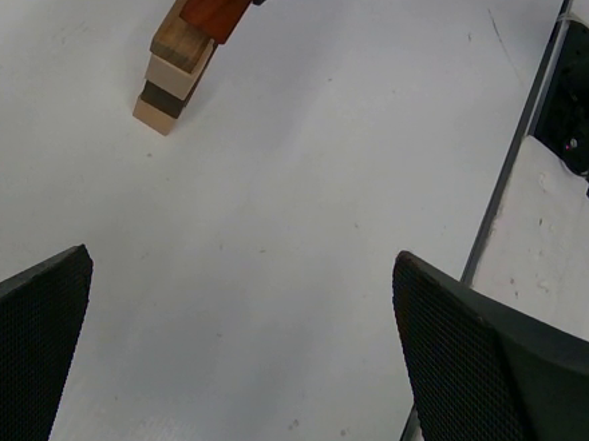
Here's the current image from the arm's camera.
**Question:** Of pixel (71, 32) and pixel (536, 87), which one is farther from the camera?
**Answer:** pixel (536, 87)

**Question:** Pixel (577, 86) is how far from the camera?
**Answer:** Roughly 58.1 centimeters from the viewpoint.

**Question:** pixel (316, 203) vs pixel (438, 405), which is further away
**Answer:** Pixel (316, 203) is more distant.

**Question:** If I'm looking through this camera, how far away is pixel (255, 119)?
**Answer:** The camera is 43.2 centimeters from pixel (255, 119).

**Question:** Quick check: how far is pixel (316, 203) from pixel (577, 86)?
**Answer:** I'd say 35.0 centimeters.

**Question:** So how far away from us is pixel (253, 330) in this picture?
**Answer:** 38.6 centimeters or so.

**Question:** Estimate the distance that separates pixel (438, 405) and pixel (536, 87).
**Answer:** Straight line: 56.8 centimeters.

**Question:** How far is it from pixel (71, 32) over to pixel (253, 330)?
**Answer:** About 26.6 centimeters apart.

